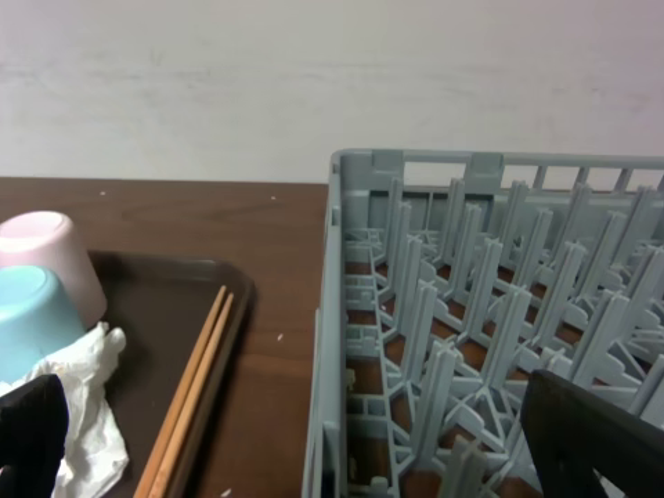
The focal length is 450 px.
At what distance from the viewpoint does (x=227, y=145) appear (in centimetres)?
58.0

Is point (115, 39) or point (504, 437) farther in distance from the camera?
point (115, 39)

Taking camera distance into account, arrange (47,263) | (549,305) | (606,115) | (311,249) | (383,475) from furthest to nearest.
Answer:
1. (606,115)
2. (311,249)
3. (549,305)
4. (47,263)
5. (383,475)

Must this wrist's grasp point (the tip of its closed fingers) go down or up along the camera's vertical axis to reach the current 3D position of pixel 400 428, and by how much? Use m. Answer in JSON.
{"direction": "down", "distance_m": 0.074}

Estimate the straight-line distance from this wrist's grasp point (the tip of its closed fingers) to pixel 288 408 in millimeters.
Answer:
210

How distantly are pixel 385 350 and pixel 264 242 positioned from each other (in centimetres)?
19.3

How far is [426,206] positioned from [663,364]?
245mm

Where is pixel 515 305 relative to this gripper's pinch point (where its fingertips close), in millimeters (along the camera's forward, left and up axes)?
(170, -112, 3)

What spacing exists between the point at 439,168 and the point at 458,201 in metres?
0.193

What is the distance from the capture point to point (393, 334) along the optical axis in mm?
342

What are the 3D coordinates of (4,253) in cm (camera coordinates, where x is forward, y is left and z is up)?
(28.9, 22.5, -0.3)

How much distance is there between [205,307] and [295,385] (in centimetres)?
11.2

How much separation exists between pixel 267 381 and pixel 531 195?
10.98 inches

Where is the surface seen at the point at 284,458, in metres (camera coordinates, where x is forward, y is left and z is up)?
(0.261, 0.028, -0.123)

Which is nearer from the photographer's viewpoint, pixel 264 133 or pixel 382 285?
pixel 382 285

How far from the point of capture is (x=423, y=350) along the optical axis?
285mm

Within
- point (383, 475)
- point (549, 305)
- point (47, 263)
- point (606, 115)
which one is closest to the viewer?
point (383, 475)

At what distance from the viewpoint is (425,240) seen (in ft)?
1.464

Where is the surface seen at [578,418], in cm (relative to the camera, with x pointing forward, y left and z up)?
(7.5, -4.0, -2.7)

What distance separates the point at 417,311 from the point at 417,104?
360 millimetres

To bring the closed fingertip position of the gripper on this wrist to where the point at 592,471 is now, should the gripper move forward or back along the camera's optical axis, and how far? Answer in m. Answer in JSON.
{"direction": "back", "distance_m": 0.023}

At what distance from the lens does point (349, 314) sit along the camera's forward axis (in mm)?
363

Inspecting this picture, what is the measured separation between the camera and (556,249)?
412 millimetres

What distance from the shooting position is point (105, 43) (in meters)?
0.516

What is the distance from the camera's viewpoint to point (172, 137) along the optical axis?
57.4 centimetres

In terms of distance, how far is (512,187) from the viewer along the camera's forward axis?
40.4 centimetres

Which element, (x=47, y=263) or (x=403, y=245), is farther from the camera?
(x=403, y=245)
